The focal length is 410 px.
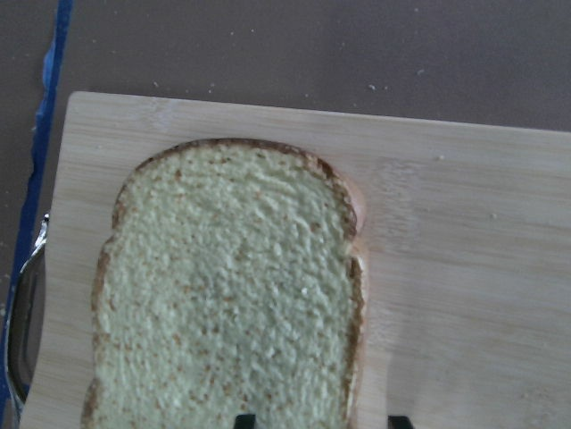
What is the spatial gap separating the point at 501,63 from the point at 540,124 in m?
0.03

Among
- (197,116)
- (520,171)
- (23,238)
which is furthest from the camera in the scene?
(23,238)

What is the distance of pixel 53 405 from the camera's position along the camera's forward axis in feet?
0.66

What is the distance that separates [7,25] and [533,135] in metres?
0.28

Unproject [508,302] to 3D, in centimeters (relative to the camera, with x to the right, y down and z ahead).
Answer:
(8.5, 3.4, 15.8)

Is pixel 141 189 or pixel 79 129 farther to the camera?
pixel 79 129

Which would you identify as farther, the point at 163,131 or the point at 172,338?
the point at 163,131

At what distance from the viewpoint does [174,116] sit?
0.20 metres

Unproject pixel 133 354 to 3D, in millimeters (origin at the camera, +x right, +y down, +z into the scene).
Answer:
(-63, 58, 170)

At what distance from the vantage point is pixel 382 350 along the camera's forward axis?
0.17m

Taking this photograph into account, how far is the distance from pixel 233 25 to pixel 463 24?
107 mm

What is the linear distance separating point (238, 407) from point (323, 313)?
50 mm

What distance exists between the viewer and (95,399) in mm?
173

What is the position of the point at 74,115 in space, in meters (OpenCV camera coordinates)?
(-0.107, -0.049, 0.208)

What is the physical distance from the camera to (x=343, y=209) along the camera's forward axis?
0.503ft

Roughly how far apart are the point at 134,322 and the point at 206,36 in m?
0.14

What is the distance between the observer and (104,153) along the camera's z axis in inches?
7.96

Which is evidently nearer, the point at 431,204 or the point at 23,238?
the point at 431,204

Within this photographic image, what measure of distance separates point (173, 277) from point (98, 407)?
0.214 feet

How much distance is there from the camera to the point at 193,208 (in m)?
0.17

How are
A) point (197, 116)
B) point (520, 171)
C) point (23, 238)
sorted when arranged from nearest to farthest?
point (520, 171) → point (197, 116) → point (23, 238)

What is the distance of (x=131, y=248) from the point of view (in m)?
0.17

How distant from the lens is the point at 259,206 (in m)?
0.16
